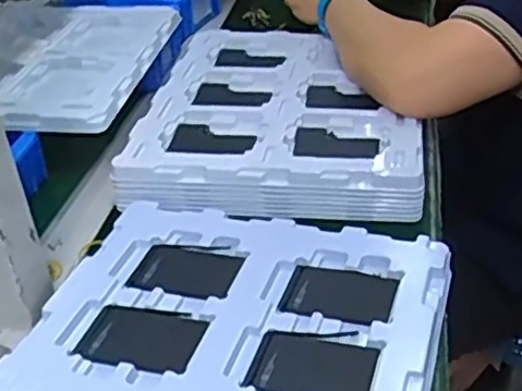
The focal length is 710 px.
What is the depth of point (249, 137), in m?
0.723
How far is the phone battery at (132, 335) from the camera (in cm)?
49.4
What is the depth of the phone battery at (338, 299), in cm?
52.7
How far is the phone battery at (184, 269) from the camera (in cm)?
55.2
